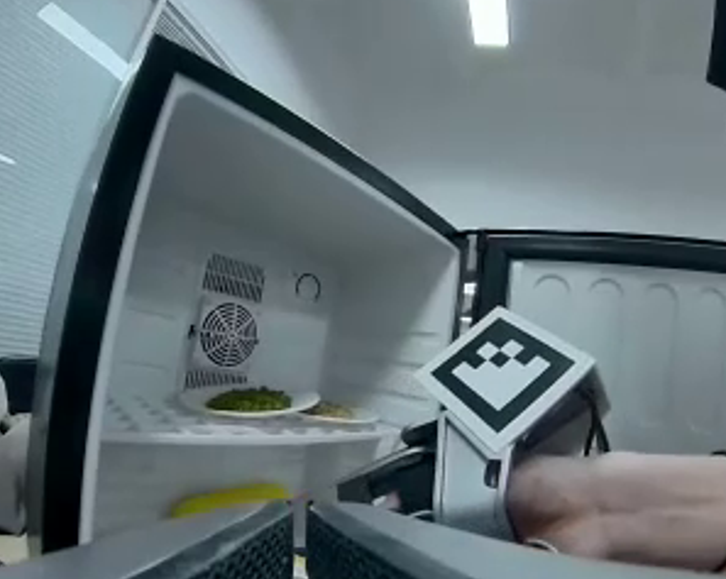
Tell me the distance between the camera and pixel (380, 541). Use a full sentence.

The estimated depth of pixel (380, 541) from the camera is 7.8 cm.

What's the range from the camera to pixel (333, 72)? Use a full sentence.

Measured from the camera, pixel (333, 72) is 288.0 cm away.

What distance separates pixel (380, 101) from the camera? Use a full sentence.

From the lens, pixel (380, 101) is about 335.1 cm away.

